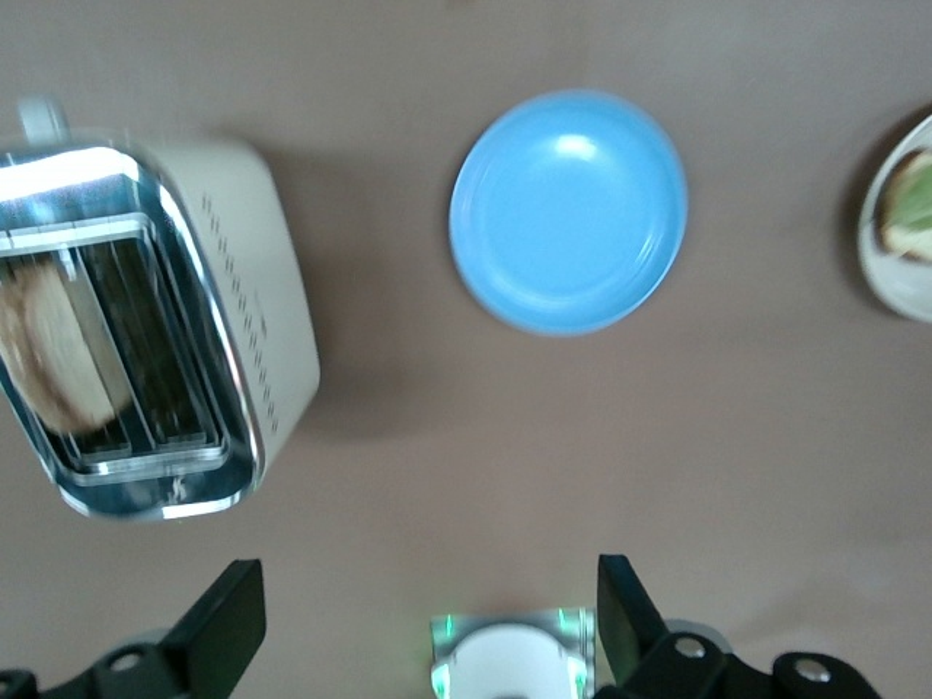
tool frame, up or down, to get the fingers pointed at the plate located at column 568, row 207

Go up.

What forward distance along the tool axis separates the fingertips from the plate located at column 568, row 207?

About 34 cm.

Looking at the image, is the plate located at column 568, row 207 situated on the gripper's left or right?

Right, that's it.

